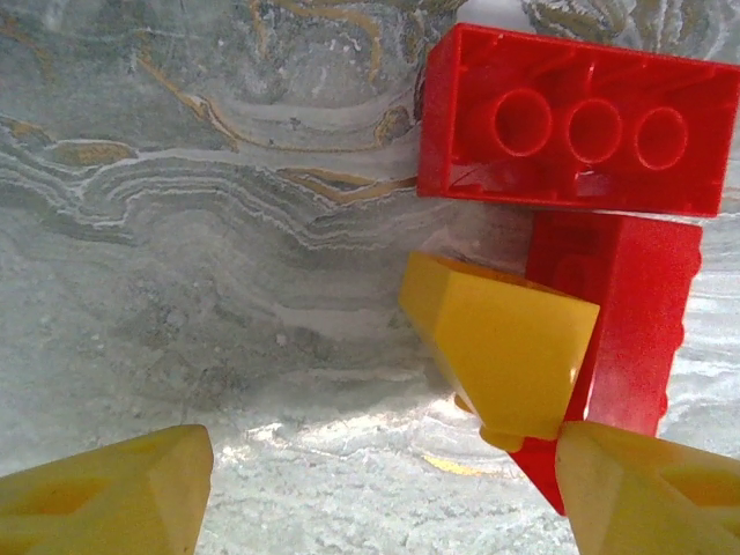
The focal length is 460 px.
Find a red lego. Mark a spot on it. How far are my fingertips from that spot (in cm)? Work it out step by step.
Where the fingertips would meet: at (381, 448), depth ~ 9.3 cm
Red lego: at (535, 120), depth ~ 8.9 cm
Ahead = object depth - fingertip depth = 8.9 - 9.3 = -0.4 cm
Right of the fingertips ~ 3.0 cm
Down from the fingertips ~ -6.6 cm
Distance = sqrt(ahead**2 + right**2 + down**2) = sqrt((-0.4)**2 + 3.0**2 + (-6.6)**2) = 7.3 cm
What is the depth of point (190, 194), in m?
0.100
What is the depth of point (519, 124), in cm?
9.0
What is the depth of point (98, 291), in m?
0.100
